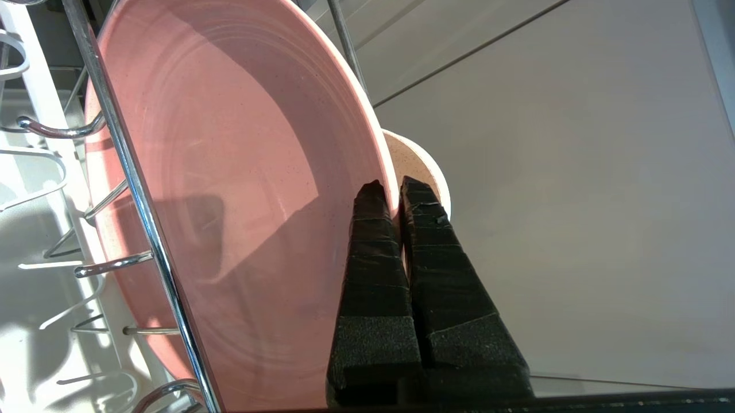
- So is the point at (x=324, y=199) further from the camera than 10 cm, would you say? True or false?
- true
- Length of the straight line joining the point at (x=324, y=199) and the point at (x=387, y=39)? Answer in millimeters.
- 284 mm
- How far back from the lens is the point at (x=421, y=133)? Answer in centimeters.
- 38.3 cm
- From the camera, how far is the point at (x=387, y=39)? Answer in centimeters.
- 38.2 cm
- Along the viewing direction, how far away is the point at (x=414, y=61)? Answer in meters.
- 0.368 m
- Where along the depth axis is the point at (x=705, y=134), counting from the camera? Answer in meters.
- 0.241 m
